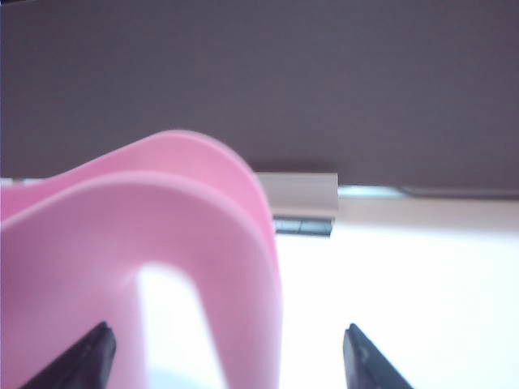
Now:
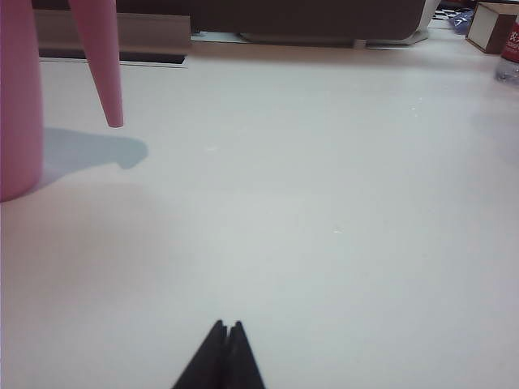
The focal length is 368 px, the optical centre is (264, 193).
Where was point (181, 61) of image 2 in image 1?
[328, 233]
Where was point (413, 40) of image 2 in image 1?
out of view
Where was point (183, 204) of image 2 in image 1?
out of view
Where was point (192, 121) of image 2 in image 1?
hidden
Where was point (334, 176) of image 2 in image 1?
out of view
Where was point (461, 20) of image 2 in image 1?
out of view
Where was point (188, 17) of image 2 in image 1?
[336, 175]
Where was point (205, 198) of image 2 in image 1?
out of view
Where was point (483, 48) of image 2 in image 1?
out of view
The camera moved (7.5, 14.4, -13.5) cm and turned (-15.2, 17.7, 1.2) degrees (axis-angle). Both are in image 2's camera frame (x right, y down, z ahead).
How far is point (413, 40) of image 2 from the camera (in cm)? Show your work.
Match in image 1: out of view, so can't triangulate
Depth by eye ≈ 76.9 cm
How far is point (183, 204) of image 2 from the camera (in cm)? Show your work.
Match in image 1: out of view, so can't triangulate
Depth by eye ≈ 32.5 cm
